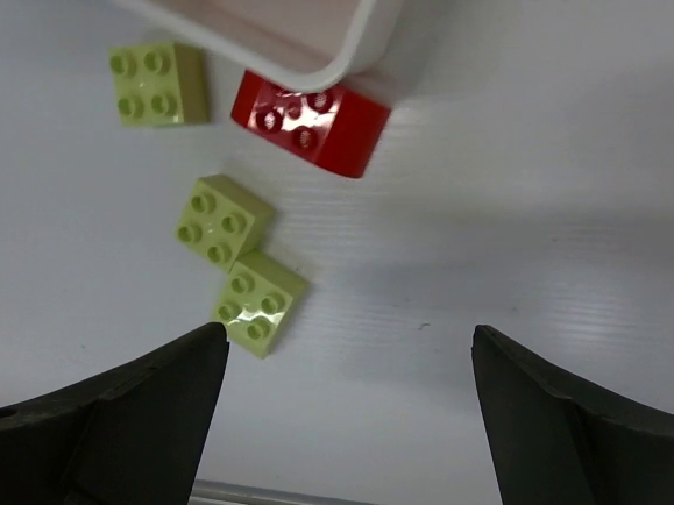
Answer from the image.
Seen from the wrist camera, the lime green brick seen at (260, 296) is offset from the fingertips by 4.2 centimeters to the left.
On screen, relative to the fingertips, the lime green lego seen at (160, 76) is higher.
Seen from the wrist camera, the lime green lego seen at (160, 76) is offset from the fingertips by 7.9 centimeters to the left.
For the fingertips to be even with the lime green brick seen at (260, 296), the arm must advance 4.4 centimeters.
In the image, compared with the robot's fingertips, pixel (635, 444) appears lower.
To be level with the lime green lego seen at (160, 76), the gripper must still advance 10.0 centimeters.
